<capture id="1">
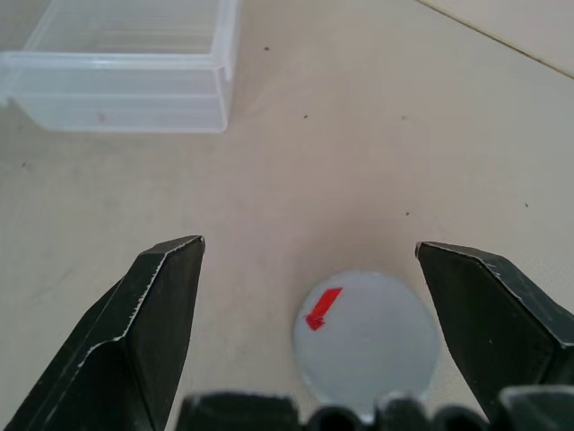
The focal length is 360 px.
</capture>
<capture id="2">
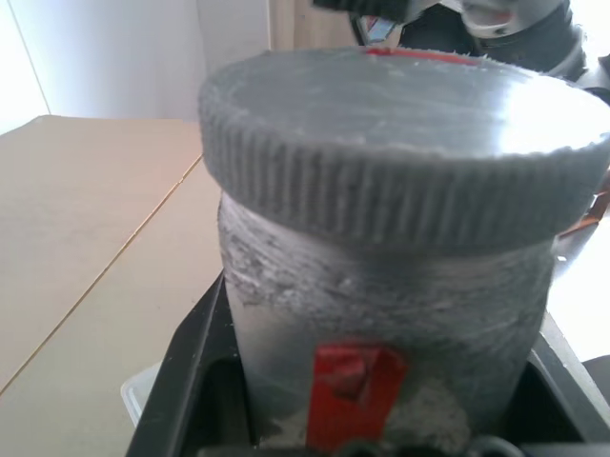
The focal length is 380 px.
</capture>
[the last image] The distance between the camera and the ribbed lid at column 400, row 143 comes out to five centimetres.
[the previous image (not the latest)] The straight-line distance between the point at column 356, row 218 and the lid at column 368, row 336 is five centimetres.
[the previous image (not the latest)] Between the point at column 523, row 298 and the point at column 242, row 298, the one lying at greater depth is the point at column 242, row 298.
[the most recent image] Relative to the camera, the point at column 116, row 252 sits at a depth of thirty-seven centimetres.
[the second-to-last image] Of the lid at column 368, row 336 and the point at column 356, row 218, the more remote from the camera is the point at column 356, row 218.
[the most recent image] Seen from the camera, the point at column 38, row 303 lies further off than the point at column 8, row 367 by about five centimetres.
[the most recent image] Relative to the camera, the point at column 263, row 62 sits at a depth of seven centimetres.
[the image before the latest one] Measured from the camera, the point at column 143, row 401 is six centimetres away.
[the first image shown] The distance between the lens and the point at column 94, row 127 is nineteen centimetres.
